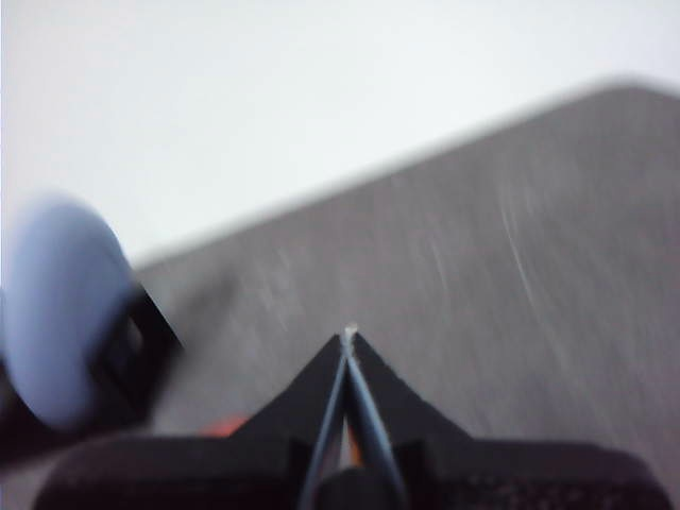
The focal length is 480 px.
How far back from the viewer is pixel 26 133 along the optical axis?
0.720 metres

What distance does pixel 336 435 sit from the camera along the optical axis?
0.349 feet

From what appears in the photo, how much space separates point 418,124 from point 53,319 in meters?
0.559

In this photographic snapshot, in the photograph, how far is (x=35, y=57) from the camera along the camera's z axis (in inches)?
26.42

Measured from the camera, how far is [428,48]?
2.270ft

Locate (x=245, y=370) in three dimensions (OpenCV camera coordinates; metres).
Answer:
(-0.097, 0.110, 0.453)

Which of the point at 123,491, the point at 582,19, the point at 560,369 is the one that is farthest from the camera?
the point at 582,19

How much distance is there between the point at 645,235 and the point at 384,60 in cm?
44.2

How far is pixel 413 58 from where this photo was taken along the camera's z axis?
0.698m

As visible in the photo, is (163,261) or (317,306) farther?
(163,261)

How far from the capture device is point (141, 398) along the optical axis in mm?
446

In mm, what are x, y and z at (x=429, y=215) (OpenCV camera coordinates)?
(99, -47, 584)

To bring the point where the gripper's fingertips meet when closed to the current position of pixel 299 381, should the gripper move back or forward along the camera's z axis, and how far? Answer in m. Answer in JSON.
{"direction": "back", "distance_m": 0.034}

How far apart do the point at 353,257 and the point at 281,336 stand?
13.6 cm

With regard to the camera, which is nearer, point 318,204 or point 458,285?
point 458,285

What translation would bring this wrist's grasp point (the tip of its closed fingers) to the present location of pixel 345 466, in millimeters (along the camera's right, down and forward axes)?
(-2, 112, 176)

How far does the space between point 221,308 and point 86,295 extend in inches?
7.05

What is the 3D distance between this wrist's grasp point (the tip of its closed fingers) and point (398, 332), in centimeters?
29.1

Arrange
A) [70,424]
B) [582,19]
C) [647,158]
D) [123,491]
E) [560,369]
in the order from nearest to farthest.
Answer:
[123,491], [560,369], [70,424], [647,158], [582,19]

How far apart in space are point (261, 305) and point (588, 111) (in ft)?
1.717

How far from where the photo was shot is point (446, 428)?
0.273ft

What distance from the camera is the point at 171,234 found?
2.664ft

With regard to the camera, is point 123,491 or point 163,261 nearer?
point 123,491

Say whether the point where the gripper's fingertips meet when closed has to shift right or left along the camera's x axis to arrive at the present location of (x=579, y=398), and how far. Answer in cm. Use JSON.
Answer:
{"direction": "right", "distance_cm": 14.4}

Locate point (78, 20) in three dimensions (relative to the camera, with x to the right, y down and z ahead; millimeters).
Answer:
(-367, -317, 651)

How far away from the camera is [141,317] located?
1.594 feet

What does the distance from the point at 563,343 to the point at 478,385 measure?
6.7cm
